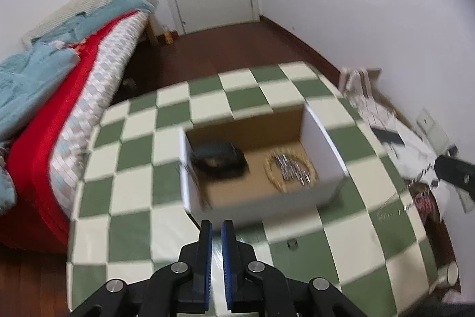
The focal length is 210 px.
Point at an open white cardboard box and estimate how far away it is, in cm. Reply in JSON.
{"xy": [326, 141], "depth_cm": 22.8}
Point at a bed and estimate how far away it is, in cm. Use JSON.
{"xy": [43, 117], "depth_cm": 45.9}
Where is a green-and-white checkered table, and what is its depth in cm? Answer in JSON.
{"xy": [145, 198], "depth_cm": 30.7}
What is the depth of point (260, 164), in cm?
30.6
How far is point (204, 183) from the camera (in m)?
0.30
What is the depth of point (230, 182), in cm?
29.7
